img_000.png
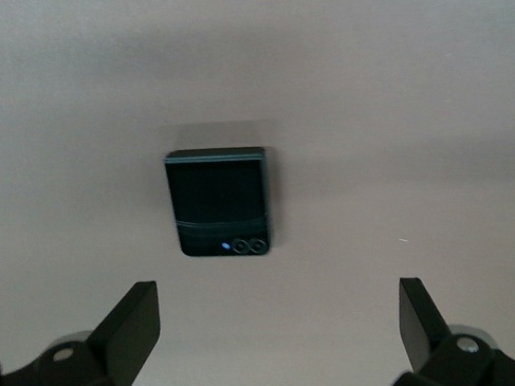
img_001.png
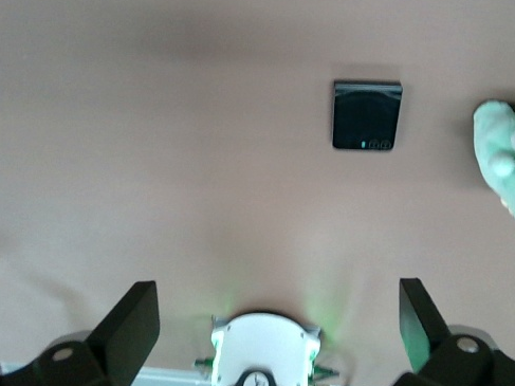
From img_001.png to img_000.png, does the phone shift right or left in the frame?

Left.

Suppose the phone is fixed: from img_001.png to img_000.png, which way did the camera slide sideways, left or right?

Right.

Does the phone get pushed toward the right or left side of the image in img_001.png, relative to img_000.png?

Right.

